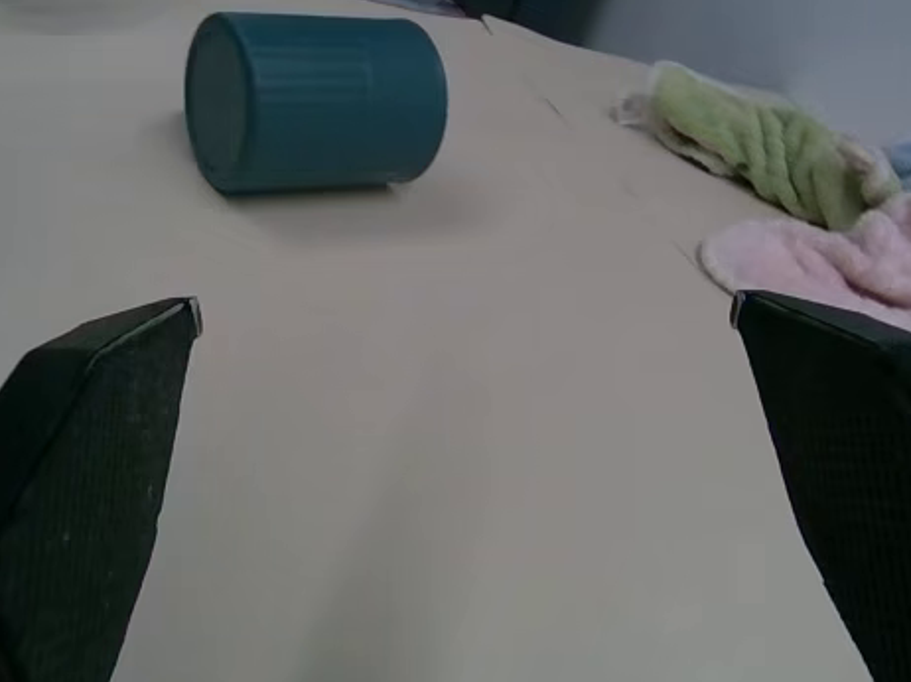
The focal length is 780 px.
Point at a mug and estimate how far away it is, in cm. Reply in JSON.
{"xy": [316, 105], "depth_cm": 31.8}
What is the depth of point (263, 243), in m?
0.320
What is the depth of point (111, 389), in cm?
7.4
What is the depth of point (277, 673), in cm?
17.4
